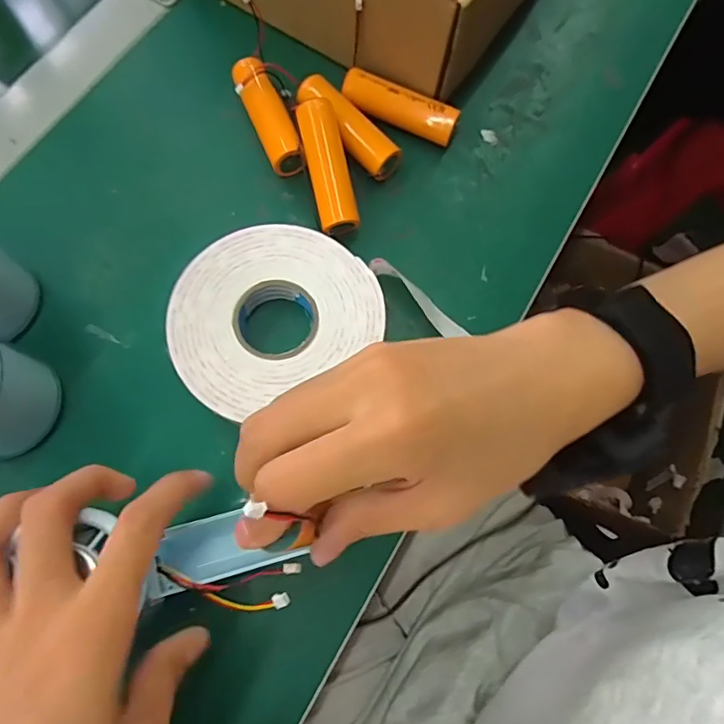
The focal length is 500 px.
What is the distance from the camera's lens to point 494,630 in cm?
33.6

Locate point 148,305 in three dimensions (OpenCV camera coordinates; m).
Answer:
(-0.120, -0.032, 0.283)

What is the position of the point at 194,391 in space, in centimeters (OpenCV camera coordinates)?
(-8.2, 1.4, 24.7)

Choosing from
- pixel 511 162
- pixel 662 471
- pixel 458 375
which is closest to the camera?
pixel 458 375

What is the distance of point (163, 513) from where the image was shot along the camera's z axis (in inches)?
7.29

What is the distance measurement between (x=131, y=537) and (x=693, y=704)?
7.87 inches

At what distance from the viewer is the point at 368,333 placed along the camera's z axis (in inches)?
10.29

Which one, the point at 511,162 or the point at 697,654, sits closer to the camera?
the point at 697,654

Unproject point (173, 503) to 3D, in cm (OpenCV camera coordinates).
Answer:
(-7.1, 5.3, 19.0)

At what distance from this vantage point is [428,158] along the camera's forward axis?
31.4cm

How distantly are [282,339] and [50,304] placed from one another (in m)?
0.125

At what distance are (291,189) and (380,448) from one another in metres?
0.210

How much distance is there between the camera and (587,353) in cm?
18.1

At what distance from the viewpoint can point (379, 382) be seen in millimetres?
151

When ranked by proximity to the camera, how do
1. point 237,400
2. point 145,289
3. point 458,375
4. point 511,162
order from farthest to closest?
point 511,162
point 145,289
point 237,400
point 458,375

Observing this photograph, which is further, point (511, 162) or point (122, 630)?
point (511, 162)

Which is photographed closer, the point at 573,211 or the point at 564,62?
the point at 573,211

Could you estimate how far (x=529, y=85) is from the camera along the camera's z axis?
0.341 m

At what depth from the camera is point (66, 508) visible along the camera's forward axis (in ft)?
0.598

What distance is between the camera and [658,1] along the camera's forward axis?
0.369 m

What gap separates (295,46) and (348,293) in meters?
0.183

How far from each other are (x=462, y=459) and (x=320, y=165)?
0.201 meters

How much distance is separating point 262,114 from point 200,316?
0.132m
